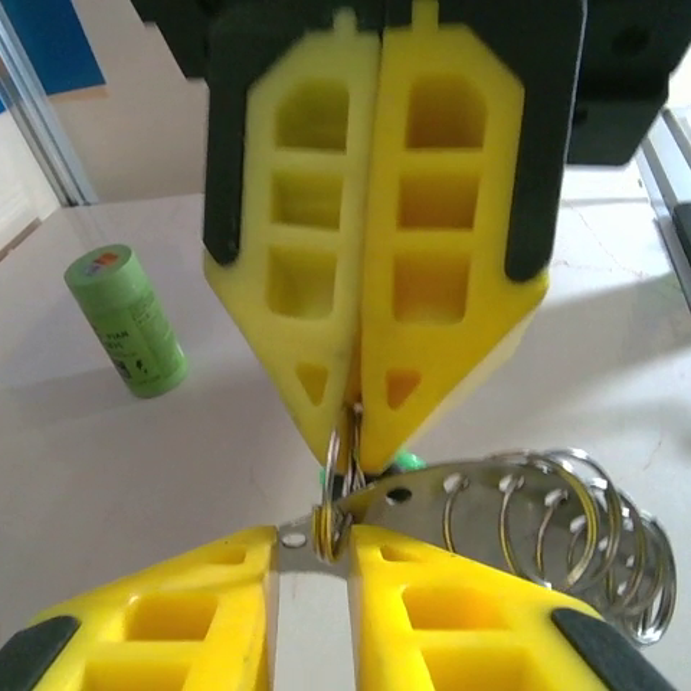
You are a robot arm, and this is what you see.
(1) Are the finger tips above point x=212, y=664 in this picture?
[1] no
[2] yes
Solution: 2
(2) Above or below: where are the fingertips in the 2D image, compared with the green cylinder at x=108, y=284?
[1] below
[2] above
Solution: 1
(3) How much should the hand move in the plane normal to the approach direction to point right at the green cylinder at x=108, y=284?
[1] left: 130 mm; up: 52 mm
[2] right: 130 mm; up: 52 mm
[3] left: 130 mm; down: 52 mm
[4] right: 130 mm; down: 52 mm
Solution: 3
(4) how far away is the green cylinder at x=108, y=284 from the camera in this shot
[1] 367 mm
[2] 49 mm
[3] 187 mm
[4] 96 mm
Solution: 1
